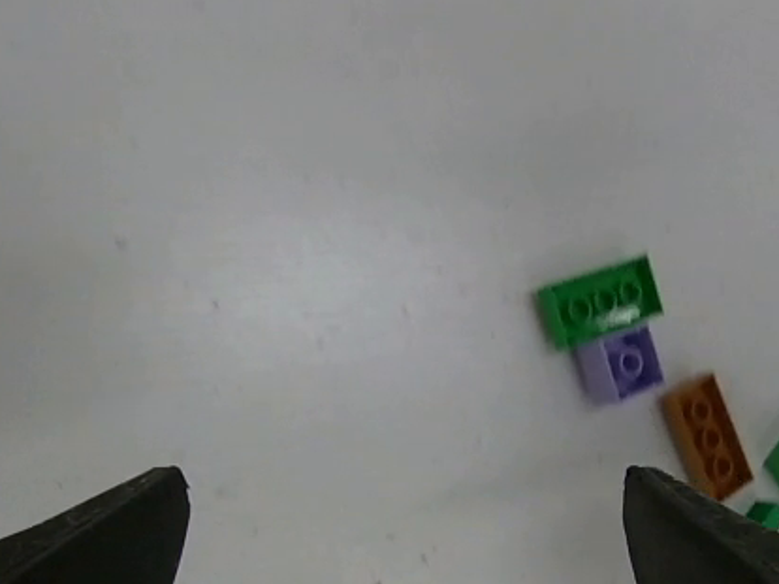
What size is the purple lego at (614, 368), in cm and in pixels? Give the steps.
True size ≈ 3.7 cm
Endpoints: (583, 377), (656, 356)
Size in pixels = √((656 − 583)² + (377 − 356)²) = 76 px
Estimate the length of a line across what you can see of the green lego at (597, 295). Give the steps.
True size ≈ 2.9 cm
Endpoints: (590, 274), (609, 331)
Size in pixels = √((609 − 590)² + (331 − 274)²) = 60 px
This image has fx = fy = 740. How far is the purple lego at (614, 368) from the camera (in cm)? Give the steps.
Distance = focal length × true size / size in pixels = 740 × 3.7 / 76 = 36.0 cm
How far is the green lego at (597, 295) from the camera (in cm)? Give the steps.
Distance = focal length × true size / size in pixels = 740 × 2.9 / 60 = 35.8 cm
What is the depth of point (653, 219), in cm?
38.8
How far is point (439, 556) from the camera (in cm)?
32.6
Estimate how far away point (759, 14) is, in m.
0.431
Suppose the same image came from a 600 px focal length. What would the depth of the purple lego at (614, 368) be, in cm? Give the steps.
Distance = focal length × true size / size in pixels = 600 × 3.7 / 76 = 29.2 cm
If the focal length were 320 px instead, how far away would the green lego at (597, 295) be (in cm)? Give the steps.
Distance = focal length × true size / size in pixels = 320 × 2.9 / 60 = 15.5 cm
